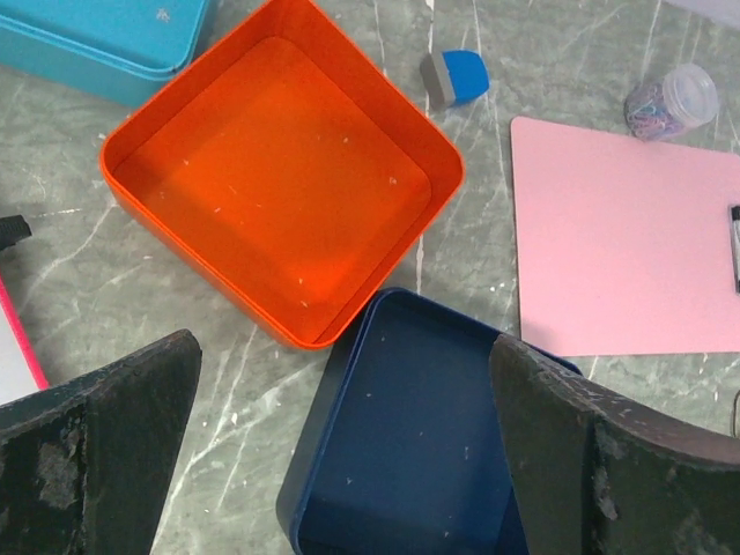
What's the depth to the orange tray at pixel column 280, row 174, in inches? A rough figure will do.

I'd say 15 in.

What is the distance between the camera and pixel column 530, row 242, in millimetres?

It's about 446 mm away.

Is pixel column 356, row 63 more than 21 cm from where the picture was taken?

yes

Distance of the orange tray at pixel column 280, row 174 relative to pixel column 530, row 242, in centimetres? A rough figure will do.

They're about 23 cm apart.

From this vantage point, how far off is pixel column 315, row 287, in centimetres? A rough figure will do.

Close to 37 cm.

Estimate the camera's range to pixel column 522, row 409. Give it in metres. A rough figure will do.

I'd say 0.12 m.

